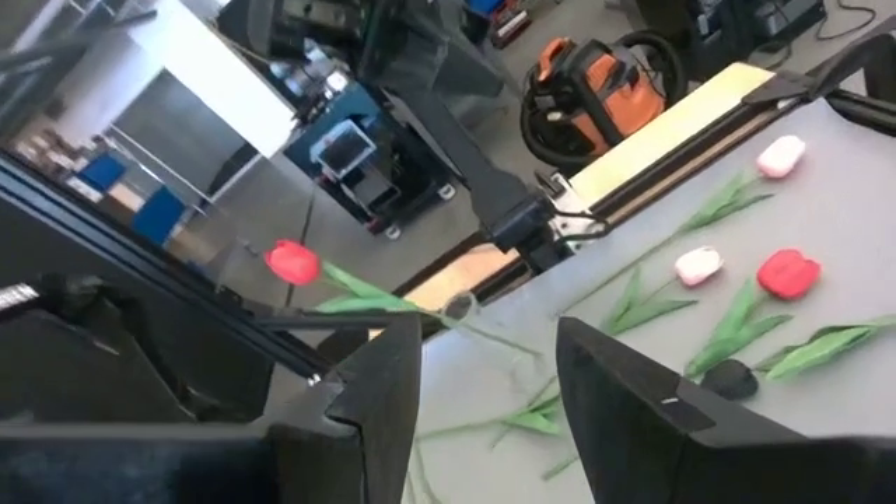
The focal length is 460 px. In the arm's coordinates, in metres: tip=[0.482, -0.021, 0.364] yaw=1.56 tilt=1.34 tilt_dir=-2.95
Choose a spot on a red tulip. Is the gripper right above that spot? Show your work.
Red tulip: pixel (788, 273)
Spot straight below the gripper: below the image
Error right in the image ≈ 0.112 m
Error up in the image ≈ 0.238 m
Image right, in the arm's axes = (cos(yaw), sin(yaw)) = (cos(1.56), sin(1.56)) = (0.011, 1.000)
Image up, in the arm's axes = (-sin(yaw), cos(yaw)) = (-1.000, 0.011)
Move = error right * image right + error up * image up = 0.112 * (0.011, 1.000) + 0.238 * (-1.000, 0.011) = (-0.237, 0.115) m
Goal = tip + move = (0.482, -0.021) + (-0.237, 0.115) = (0.245, 0.094) m
Distance to move = sqrt((-0.237)^2 + 0.115^2) = 0.263 m
Lined up (within 0.02 m)? 0.263 >= 0.02, so no
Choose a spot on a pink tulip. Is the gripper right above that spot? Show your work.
Pink tulip: pixel (697, 265)
Spot straight below the gripper: below the image
Error right in the image ≈ 0.053 m
Error up in the image ≈ 0.296 m
Image right, in the arm's axes = (cos(yaw), sin(yaw)) = (cos(1.56), sin(1.56)) = (0.011, 1.000)
Image up, in the arm's axes = (-sin(yaw), cos(yaw)) = (-1.000, 0.011)
Move = error right * image right + error up * image up = 0.053 * (0.011, 1.000) + 0.296 * (-1.000, 0.011) = (-0.295, 0.056) m
Goal = tip + move = (0.482, -0.021) + (-0.295, 0.056) = (0.187, 0.035) m
Distance to move = sqrt((-0.295)^2 + 0.056^2) = 0.300 m
Lined up (within 0.02 m)? 0.300 >= 0.02, so no
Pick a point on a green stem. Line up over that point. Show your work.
Green stem: pixel (552, 473)
Spot straight below the gripper: below the image
Error right in the image ≈ -0.166 m
Error up in the image ≈ 0.149 m
Image right, in the arm's axes = (cos(yaw), sin(yaw)) = (cos(1.56), sin(1.56)) = (0.011, 1.000)
Image up, in the arm's axes = (-sin(yaw), cos(yaw)) = (-1.000, 0.011)
Move = error right * image right + error up * image up = -0.166 * (0.011, 1.000) + 0.149 * (-1.000, 0.011) = (-0.151, -0.164) m
Goal = tip + move = (0.482, -0.021) + (-0.151, -0.164) = (0.331, -0.185) m
Distance to move = sqrt((-0.151)^2 + (-0.164)^2) = 0.223 m
Lined up to begin with (within 0.02 m)? 0.223 >= 0.02, so no
